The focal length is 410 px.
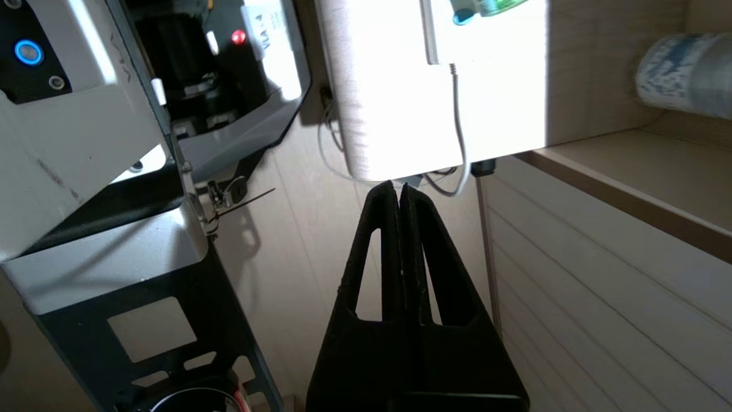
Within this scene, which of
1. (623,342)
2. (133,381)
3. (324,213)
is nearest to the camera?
(133,381)

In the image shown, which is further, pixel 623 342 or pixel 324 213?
pixel 324 213

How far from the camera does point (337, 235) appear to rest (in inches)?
52.52

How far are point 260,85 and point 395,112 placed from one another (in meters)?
0.586

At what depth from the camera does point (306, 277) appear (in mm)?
1415

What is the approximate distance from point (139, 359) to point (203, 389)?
70 mm

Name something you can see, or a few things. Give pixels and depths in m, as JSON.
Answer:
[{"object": "strip", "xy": [487, 43], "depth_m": 0.397}]

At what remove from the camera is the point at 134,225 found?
329mm

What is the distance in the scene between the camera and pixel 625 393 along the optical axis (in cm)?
78.7

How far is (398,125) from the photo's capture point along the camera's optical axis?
1.365ft

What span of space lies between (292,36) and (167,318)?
2.220ft

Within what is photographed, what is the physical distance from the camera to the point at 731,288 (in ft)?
1.658

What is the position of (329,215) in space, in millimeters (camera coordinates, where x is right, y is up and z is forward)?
(-119, -32, 1300)

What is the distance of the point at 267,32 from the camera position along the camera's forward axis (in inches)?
33.73

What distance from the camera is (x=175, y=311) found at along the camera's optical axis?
373 mm

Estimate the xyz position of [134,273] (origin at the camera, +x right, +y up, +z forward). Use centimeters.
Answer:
(-19.9, -5.8, 34.4)

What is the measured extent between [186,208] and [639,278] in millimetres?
702

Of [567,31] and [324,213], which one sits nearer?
[567,31]
